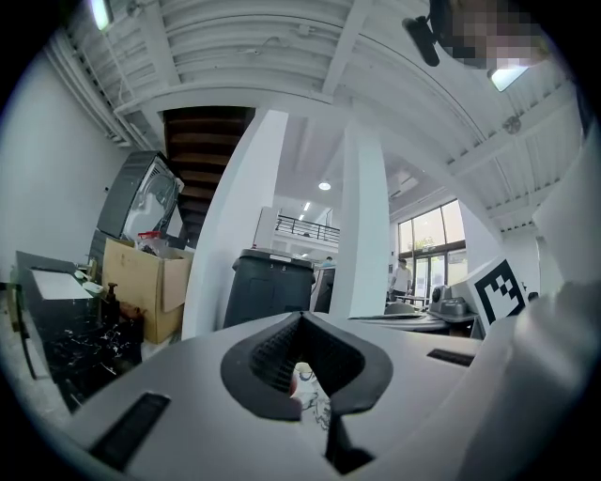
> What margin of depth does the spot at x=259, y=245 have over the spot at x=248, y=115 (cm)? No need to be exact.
About 91 cm.
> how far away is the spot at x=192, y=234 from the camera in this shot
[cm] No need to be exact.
It's 232 cm away.
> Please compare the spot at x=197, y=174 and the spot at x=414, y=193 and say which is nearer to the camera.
The nearer one is the spot at x=197, y=174.
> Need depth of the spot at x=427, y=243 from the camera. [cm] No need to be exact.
About 478 cm from the camera.
